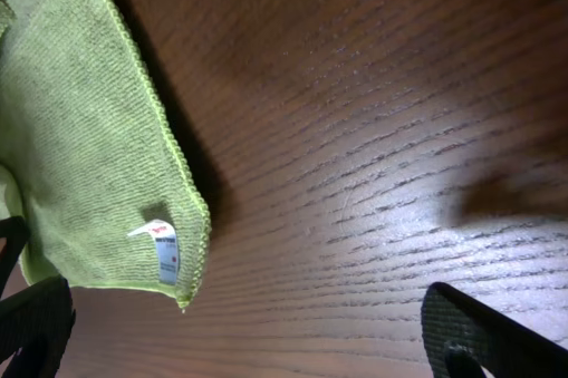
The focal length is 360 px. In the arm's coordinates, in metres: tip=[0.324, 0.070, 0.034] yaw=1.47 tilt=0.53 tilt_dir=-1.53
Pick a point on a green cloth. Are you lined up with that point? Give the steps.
Green cloth: at (13, 47)
Where the gripper would land: (310, 219)
Gap right in the picture: about -0.160 m
Gap up in the picture: about 0.047 m
Picture right, in the arm's axes = (cos(yaw), sin(yaw)) = (cos(1.47), sin(1.47)) = (0.101, 0.995)
Picture up, in the arm's axes = (-sin(yaw), cos(yaw)) = (-0.995, 0.101)
Move = gap right * picture right + gap up * picture up = -0.160 * (0.101, 0.995) + 0.047 * (-0.995, 0.101) = (-0.063, -0.154) m
New position = tip + move = (0.324, 0.070) + (-0.063, -0.154) = (0.261, -0.084) m
Distance to move = sqrt((-0.063)^2 + (-0.154)^2) = 0.166 m
Lined up (within 0.02 m)? 0.166 >= 0.02, so no
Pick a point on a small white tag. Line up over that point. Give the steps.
Small white tag: at (160, 229)
Where the gripper would land: (310, 219)
Gap right in the picture: about -0.073 m
Gap up in the picture: about -0.031 m
Picture right, in the arm's axes = (cos(yaw), sin(yaw)) = (cos(1.47), sin(1.47)) = (0.101, 0.995)
Picture up, in the arm's axes = (-sin(yaw), cos(yaw)) = (-0.995, 0.101)
Move = gap right * picture right + gap up * picture up = -0.073 * (0.101, 0.995) + (-0.031) * (-0.995, 0.101) = (0.023, -0.076) m
New position = tip + move = (0.324, 0.070) + (0.023, -0.076) = (0.347, -0.006) m
Distance to move = sqrt(0.023^2 + (-0.076)^2) = 0.079 m
Lined up already (within 0.02 m)? 0.079 >= 0.02, so no
